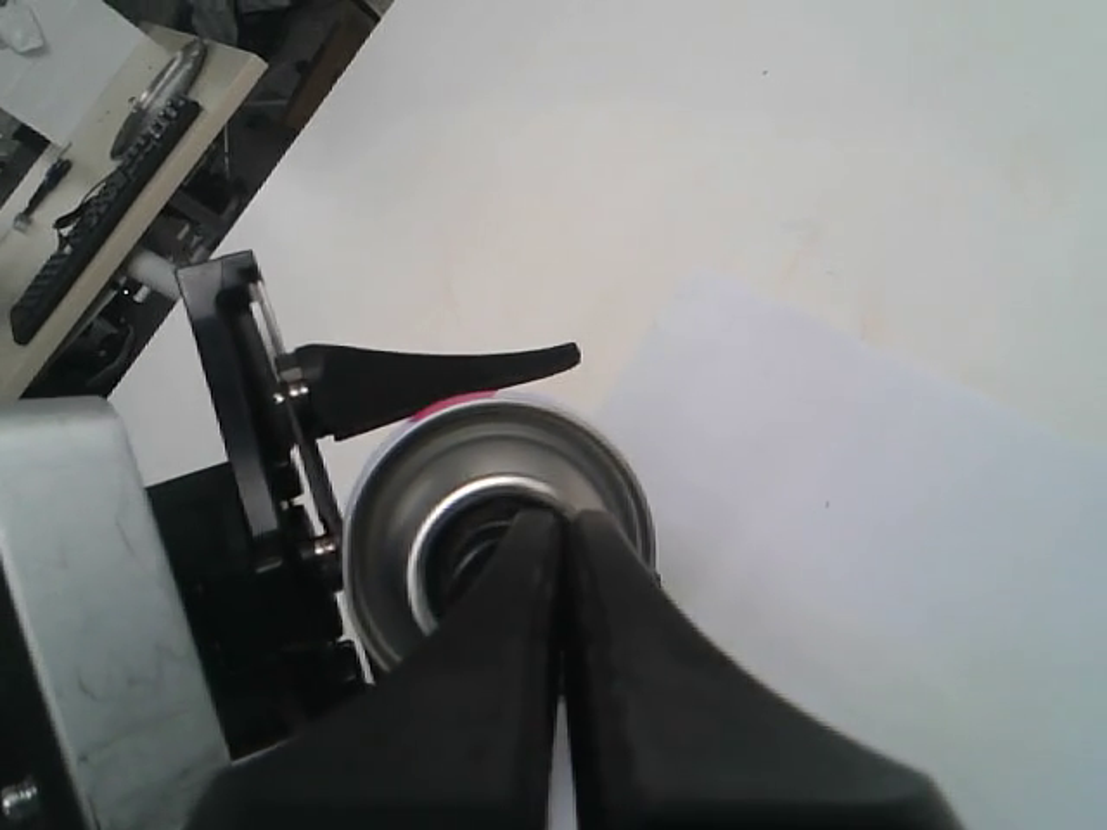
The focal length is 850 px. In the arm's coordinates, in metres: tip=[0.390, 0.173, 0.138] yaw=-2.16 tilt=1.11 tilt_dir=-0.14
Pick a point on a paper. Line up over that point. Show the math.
Paper: at (886, 543)
Going straight down, the gripper lands at: (948, 771)
Offset right in the image: about -0.003 m
Offset up in the image: about 0.063 m
Image right, in the arm's axes = (cos(yaw), sin(yaw)) = (cos(-2.16), sin(-2.16)) = (-0.556, -0.831)
Image up, in the arm's axes = (-sin(yaw), cos(yaw)) = (0.831, -0.556)
Move = offset right * image right + offset up * image up = -0.003 * (-0.556, -0.831) + 0.063 * (0.831, -0.556) = (0.054, -0.033) m
Goal = tip + move = (0.390, 0.173) + (0.054, -0.033) = (0.444, 0.140) m
Distance to move = sqrt(0.054^2 + (-0.033)^2) = 0.063 m
Lined up already (within 0.02 m)? 0.063 >= 0.02, so no
